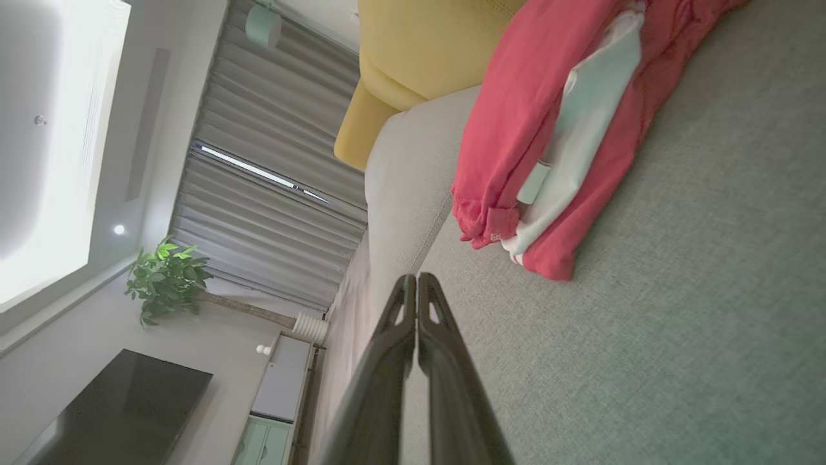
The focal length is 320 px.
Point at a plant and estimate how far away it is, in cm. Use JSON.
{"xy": [165, 277], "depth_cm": 283.6}
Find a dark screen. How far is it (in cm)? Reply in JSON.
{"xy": [110, 407], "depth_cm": 202.7}
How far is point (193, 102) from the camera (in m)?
3.084
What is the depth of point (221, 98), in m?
3.148
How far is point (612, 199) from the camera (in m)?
0.177
